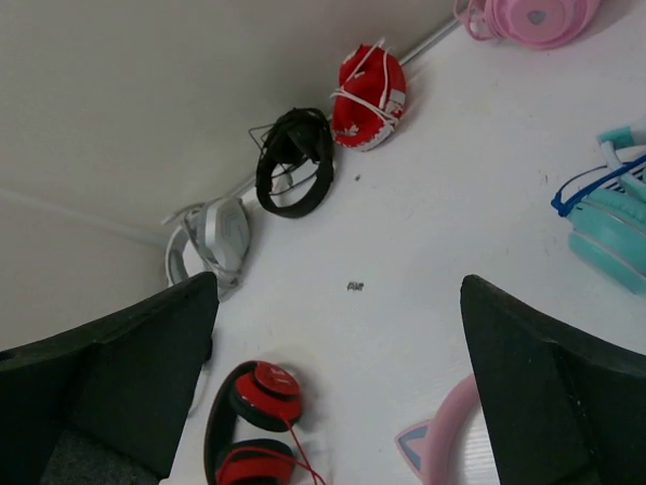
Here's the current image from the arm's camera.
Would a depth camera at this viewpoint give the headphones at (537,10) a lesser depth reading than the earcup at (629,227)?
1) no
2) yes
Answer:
1
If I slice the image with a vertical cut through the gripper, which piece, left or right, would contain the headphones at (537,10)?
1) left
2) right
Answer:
2
